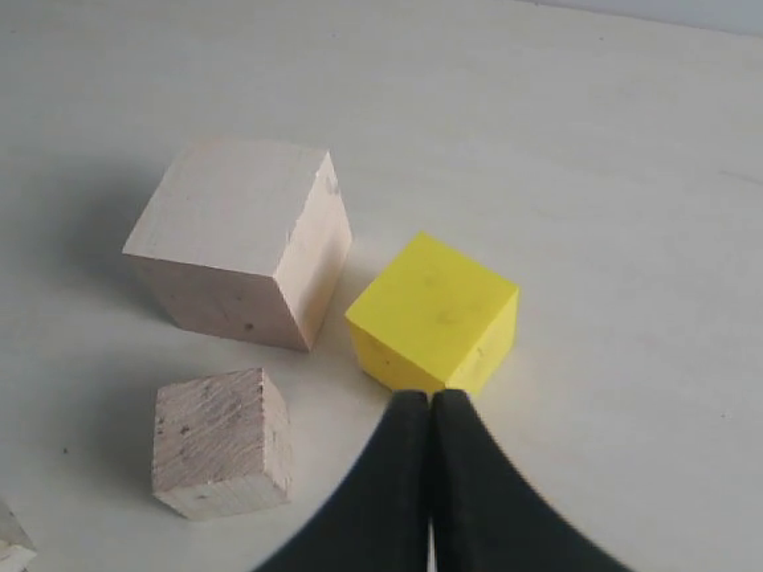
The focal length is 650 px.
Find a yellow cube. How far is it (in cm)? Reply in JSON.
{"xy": [431, 323], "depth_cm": 30.1}
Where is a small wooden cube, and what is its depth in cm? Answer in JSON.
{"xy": [221, 449], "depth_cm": 28.2}
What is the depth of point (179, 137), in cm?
46.4
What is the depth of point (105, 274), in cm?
40.2
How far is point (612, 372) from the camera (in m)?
0.34
